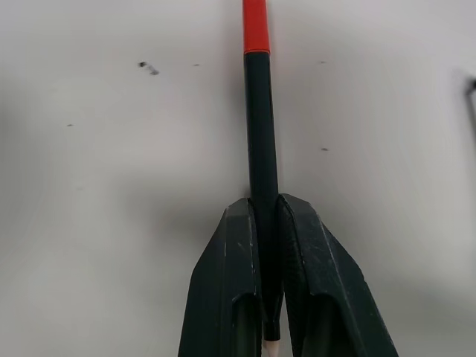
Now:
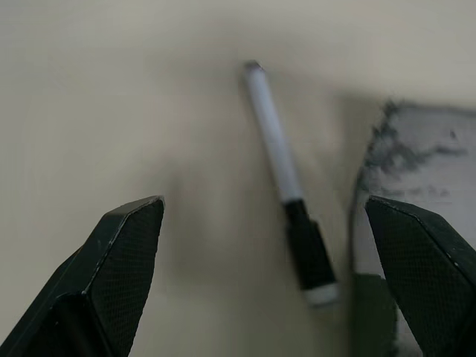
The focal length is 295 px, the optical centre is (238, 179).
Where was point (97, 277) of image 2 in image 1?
on the gripper
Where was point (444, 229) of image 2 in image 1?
on the gripper
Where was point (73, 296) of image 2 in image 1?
on the gripper
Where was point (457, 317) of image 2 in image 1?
on the gripper
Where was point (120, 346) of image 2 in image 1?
on the gripper
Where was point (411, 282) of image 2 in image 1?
on the gripper
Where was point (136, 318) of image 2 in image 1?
on the gripper
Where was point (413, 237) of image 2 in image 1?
on the gripper
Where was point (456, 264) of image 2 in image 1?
on the gripper
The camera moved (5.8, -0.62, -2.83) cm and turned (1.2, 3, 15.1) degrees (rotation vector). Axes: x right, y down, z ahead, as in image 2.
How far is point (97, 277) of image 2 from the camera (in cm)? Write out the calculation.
In image 1: it moves with the camera, so can't triangulate
Depth by eye ≈ 5.9 cm
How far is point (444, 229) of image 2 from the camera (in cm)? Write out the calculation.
In image 1: it moves with the camera, so can't triangulate
Depth by eye ≈ 7.0 cm
